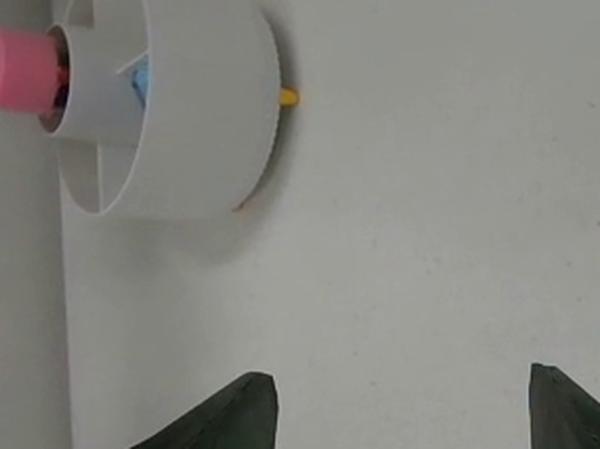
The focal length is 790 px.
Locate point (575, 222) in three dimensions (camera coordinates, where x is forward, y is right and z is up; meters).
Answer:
(0.304, 0.110, 0.001)

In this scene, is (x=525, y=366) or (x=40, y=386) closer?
(x=525, y=366)

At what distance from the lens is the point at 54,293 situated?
0.850 metres

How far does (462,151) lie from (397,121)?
51mm

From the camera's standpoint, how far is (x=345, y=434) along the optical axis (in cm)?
42.6

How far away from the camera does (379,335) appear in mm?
404

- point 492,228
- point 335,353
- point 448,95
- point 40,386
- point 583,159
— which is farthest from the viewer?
point 40,386

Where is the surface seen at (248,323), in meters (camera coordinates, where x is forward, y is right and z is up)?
(0.516, -0.032, -0.064)

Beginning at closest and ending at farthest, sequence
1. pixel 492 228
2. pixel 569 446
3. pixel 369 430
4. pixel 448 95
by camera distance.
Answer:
pixel 569 446, pixel 492 228, pixel 448 95, pixel 369 430

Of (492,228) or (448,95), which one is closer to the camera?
(492,228)

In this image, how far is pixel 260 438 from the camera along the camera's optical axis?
13.4 cm

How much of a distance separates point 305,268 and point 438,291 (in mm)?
112

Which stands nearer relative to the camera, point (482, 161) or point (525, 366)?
point (525, 366)

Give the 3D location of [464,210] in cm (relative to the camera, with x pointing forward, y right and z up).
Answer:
(35.6, 7.6, 0.7)

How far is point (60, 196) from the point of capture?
2.868ft

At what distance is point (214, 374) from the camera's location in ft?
1.813

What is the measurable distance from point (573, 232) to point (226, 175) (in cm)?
23.0

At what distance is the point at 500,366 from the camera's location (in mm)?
334

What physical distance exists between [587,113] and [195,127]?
228 millimetres

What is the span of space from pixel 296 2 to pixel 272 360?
21.7 centimetres

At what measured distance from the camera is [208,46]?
1.483 ft

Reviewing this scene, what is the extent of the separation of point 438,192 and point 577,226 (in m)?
0.084

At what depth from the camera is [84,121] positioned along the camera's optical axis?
1.524 feet
